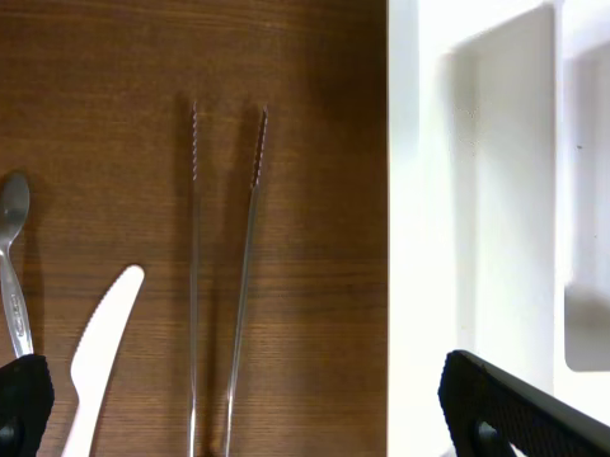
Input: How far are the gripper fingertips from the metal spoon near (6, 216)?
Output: 19.8 cm
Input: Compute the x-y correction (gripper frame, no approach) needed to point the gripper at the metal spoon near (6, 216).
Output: 13.7 cm to the left, 2.4 cm down
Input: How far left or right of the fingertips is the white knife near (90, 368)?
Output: 9.0 cm to the left
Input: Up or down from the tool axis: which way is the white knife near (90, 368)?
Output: down
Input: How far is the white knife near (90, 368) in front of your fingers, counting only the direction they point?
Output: 10.6 cm
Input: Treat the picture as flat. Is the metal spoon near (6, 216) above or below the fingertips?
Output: above
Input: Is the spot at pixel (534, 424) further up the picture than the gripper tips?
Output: no
